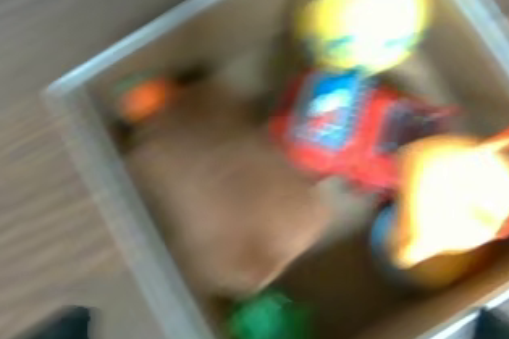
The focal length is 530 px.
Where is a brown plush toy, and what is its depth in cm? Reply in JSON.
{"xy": [241, 207], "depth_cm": 24.0}
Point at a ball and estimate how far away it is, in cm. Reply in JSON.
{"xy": [362, 2], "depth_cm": 25.6}
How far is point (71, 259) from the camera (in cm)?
33.4
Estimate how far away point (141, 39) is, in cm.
25.1
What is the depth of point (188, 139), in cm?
25.0
